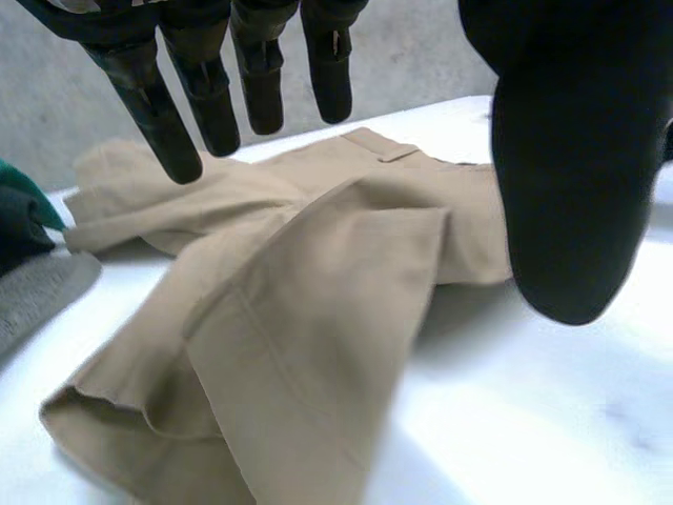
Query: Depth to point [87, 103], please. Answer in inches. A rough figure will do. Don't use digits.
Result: Twenty-three inches
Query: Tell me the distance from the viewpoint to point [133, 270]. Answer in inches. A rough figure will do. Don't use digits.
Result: Thirteen inches
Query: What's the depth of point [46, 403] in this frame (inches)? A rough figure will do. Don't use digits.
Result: Eight inches
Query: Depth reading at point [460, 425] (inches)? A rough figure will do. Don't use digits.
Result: Seven inches
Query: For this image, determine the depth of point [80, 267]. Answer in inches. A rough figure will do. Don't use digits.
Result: Twelve inches
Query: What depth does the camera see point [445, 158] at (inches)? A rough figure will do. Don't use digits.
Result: Twenty inches
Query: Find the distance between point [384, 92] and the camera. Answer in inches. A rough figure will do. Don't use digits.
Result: Thirty-three inches
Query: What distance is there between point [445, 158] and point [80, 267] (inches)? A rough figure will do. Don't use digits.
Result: Sixteen inches
